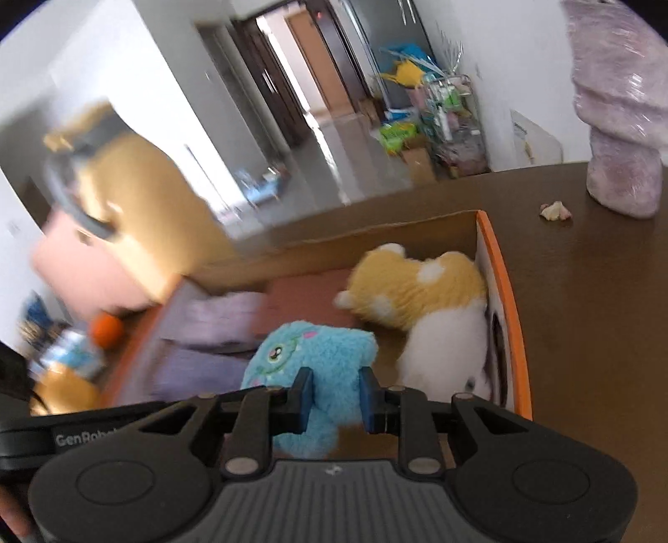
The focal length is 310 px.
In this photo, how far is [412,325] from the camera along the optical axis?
0.209m

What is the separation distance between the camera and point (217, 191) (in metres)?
2.644

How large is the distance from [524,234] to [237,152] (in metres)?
2.966

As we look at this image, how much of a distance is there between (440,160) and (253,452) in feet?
6.953

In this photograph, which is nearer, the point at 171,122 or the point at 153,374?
the point at 153,374

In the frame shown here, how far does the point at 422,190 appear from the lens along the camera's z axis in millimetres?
398

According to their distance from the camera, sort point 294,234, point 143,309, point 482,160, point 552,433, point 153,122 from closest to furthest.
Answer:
point 552,433 < point 294,234 < point 143,309 < point 482,160 < point 153,122

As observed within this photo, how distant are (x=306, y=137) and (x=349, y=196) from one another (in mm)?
2281

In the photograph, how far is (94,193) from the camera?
25.5 centimetres

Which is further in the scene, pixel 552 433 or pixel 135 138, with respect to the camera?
pixel 135 138

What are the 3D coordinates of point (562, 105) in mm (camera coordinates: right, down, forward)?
(639, -544, 561)

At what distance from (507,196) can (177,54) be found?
9.786 ft

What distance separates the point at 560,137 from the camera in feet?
2.123

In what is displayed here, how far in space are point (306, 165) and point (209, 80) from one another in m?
1.414

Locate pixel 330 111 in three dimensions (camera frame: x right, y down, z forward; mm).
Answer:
(-59, -2842, 4084)

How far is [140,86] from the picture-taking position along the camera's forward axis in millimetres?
1803

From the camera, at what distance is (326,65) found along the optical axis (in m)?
3.569

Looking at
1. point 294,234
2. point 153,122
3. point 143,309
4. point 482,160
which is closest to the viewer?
point 294,234

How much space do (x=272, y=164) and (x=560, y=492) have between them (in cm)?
369.4

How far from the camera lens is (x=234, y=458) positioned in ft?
0.204

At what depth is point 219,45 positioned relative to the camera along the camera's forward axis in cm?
249.5

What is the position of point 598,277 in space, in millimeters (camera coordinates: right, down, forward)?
(241, -19, 207)

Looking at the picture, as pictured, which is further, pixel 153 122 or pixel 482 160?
pixel 153 122
